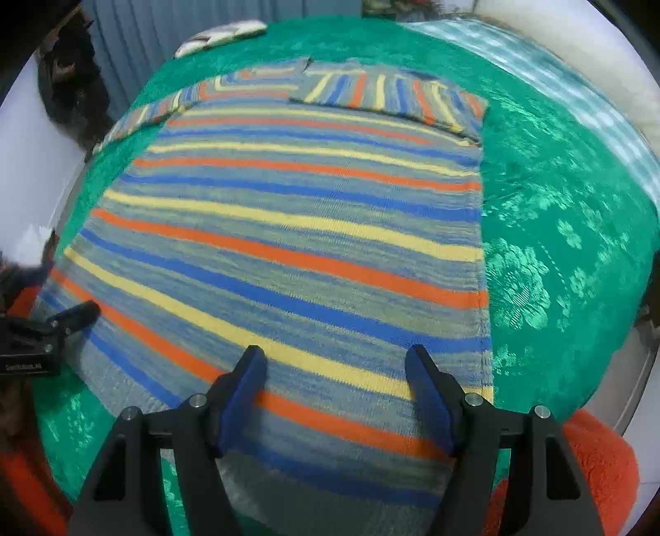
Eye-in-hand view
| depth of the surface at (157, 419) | 6.0 cm |
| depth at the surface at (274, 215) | 14.7 cm |
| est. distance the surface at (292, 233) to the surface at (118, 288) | 13.0 cm |
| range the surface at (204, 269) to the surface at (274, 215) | 5.2 cm |
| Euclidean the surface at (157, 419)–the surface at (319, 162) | 17.8 cm |
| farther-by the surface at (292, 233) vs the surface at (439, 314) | 2.8 cm |
